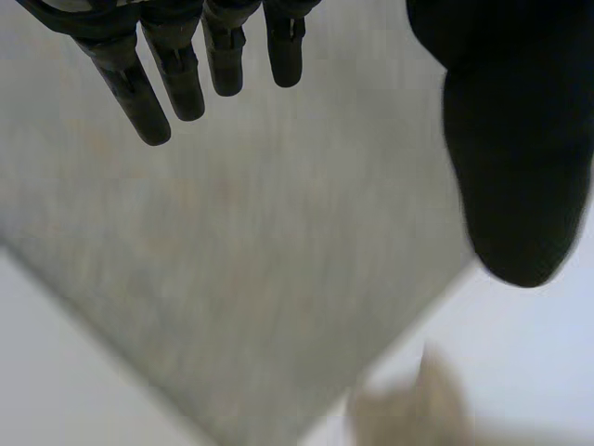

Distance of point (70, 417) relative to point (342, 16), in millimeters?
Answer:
740
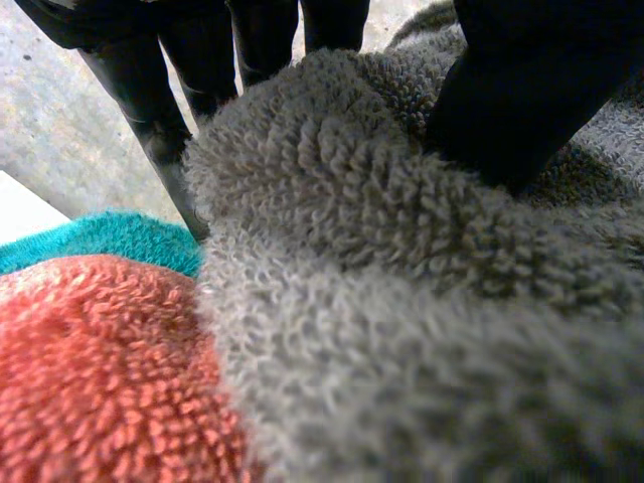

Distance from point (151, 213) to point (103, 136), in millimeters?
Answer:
104
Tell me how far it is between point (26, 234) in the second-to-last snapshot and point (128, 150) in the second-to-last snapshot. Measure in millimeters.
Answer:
201
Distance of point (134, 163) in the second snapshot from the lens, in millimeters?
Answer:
468
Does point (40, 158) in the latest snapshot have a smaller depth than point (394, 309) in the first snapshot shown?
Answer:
Yes.
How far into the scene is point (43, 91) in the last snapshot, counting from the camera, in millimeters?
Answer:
445
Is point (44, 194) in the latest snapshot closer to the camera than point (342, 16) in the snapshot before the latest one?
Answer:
Yes.
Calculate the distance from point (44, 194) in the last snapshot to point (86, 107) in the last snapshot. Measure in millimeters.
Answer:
117
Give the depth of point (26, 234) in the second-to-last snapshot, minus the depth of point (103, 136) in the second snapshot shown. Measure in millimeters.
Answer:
93
